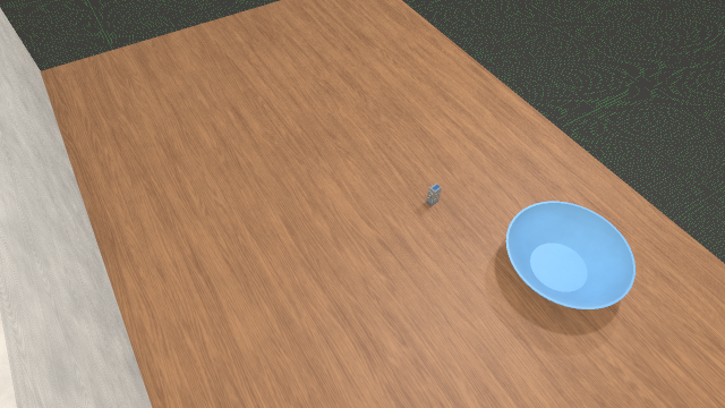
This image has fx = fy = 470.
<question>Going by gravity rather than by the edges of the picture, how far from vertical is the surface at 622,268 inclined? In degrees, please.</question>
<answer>around 40°</answer>
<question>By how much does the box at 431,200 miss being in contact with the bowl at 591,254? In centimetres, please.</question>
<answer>around 17 centimeters</answer>
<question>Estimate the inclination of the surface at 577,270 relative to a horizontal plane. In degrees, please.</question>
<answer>around 0°</answer>
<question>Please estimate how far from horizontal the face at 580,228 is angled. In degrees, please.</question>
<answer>around 43°</answer>
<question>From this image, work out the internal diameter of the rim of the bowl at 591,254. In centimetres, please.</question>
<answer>around 24 centimeters</answer>
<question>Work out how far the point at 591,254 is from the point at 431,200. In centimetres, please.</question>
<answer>around 36 centimeters</answer>
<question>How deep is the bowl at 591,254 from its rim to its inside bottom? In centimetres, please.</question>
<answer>around 6 centimeters</answer>
